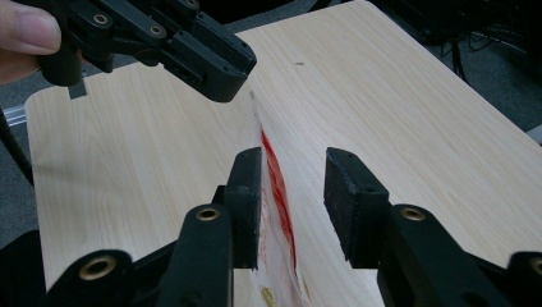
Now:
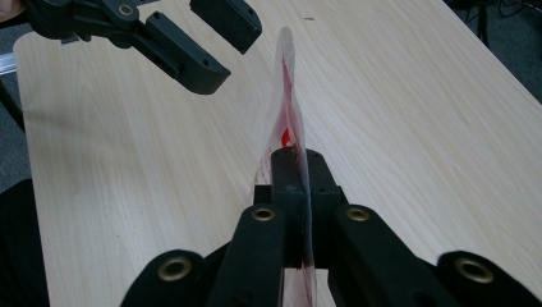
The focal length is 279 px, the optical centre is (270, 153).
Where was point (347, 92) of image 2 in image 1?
[340, 128]
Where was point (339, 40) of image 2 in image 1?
[328, 81]
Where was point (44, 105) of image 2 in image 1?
[52, 157]
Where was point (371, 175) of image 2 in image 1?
hidden
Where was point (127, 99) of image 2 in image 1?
[132, 146]
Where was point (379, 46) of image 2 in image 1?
[365, 85]
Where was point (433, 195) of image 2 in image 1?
hidden
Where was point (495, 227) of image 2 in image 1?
[497, 249]
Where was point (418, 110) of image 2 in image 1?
[408, 141]
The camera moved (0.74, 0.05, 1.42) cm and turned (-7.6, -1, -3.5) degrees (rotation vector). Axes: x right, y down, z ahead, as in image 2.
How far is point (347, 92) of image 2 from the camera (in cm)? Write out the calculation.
Match in image 1: (340, 128)
Lens distortion: small
Without the rotation = (340, 128) rotated by (7.6, 1, 3.5) degrees = (349, 94)
Parallax in x = 349 − 347 = 2 px, too small to triangulate
Depth ≈ 35.1 cm
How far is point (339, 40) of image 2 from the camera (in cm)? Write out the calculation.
Match in image 1: (328, 81)
Lens distortion: small
Without the rotation = (328, 81) rotated by (7.6, 1, 3.5) degrees = (341, 44)
Parallax in y = 44 − 40 = 4 px, too small to triangulate
Depth ≈ 38.3 cm
